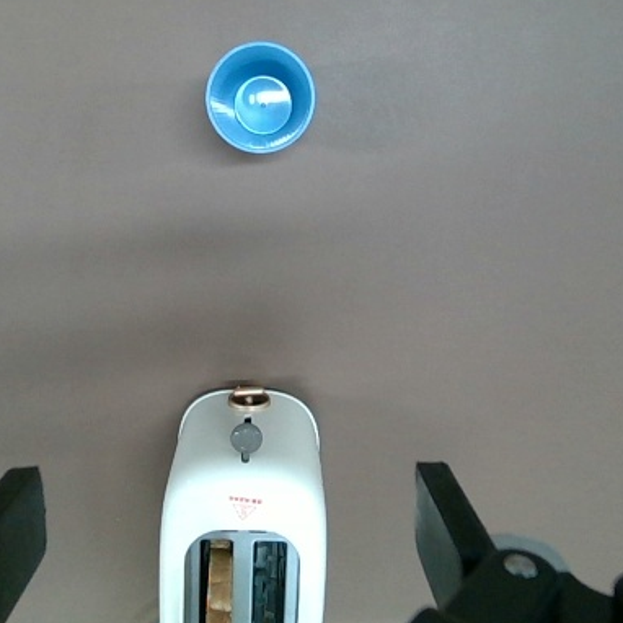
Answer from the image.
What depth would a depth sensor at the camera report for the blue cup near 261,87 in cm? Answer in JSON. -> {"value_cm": 56.5}
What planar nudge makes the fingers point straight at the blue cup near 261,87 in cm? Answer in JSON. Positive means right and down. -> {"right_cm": 0.6, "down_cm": -15.4}
